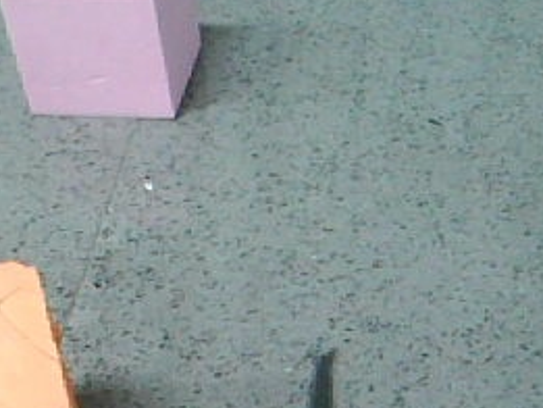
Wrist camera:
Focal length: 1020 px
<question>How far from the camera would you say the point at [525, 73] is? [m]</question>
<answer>The range from the camera to the point at [525, 73] is 0.441 m.</answer>
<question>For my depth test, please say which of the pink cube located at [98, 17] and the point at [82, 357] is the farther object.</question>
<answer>Of the pink cube located at [98, 17] and the point at [82, 357], the more remote from the camera is the pink cube located at [98, 17].</answer>
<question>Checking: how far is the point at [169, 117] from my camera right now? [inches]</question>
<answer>The distance from the camera to the point at [169, 117] is 16.9 in.</answer>
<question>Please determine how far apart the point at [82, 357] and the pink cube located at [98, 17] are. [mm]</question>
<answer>Taking depth into account, the point at [82, 357] and the pink cube located at [98, 17] are 142 mm apart.</answer>
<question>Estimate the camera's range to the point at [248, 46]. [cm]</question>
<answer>Along the camera's viewing axis, the point at [248, 46] is 47.1 cm out.</answer>
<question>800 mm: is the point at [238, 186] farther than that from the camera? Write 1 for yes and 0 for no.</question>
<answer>0</answer>
